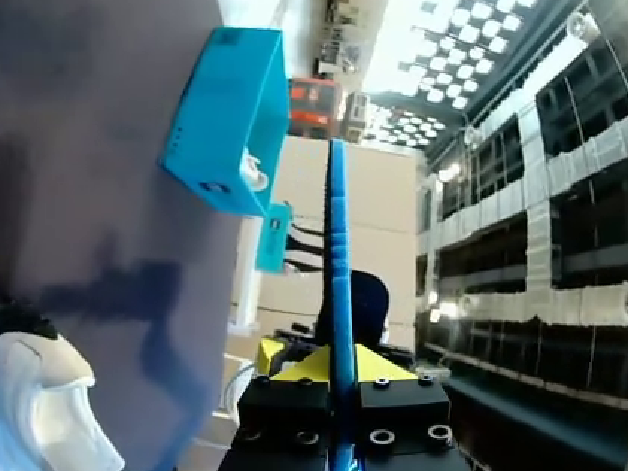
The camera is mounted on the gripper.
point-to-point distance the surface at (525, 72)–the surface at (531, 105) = 3.8 feet
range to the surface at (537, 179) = 14.1 feet
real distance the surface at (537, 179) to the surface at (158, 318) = 18.5 feet
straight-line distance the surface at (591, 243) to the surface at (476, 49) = 15.6 feet
